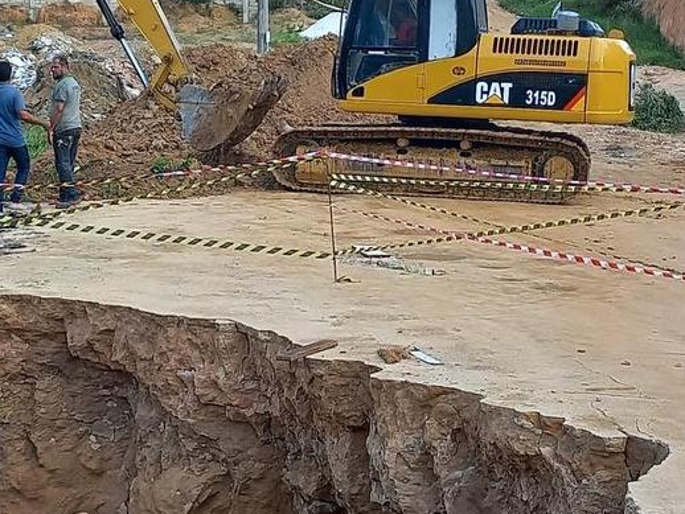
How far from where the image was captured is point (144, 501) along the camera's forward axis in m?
7.53

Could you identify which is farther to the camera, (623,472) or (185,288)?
(185,288)

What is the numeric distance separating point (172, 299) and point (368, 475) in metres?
1.89

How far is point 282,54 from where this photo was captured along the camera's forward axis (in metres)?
18.6

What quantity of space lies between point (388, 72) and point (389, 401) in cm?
715

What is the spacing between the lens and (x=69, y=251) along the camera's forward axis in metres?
9.43

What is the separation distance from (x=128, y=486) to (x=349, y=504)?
65.2 inches

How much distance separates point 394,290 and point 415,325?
41.7 inches

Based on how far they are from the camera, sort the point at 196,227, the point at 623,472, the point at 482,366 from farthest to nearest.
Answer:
1. the point at 196,227
2. the point at 482,366
3. the point at 623,472

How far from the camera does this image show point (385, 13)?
42.6ft

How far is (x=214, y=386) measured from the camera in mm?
7238

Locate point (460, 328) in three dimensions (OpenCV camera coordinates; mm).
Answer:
(692, 419, 7473)

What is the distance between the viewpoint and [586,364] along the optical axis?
6822 mm

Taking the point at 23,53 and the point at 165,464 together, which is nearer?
the point at 165,464

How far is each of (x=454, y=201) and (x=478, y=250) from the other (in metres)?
2.73

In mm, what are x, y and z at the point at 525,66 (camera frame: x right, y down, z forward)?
(1808, -1881, 12672)

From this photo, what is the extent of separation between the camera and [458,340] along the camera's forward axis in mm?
7174

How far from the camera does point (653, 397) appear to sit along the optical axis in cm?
629

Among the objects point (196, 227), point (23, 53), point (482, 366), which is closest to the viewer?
point (482, 366)

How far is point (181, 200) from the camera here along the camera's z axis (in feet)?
42.4

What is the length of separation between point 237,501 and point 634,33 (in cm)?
3481

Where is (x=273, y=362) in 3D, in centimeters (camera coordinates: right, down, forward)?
(-38, 58, 700)

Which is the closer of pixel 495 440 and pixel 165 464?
pixel 495 440
